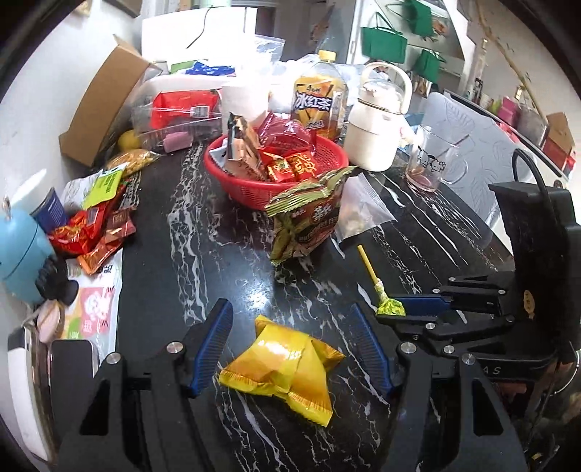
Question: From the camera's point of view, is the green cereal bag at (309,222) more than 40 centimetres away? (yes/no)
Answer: No.

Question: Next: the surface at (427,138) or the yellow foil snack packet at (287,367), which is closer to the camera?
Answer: The yellow foil snack packet at (287,367).

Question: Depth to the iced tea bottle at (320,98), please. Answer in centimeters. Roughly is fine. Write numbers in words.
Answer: Thirty-three centimetres.

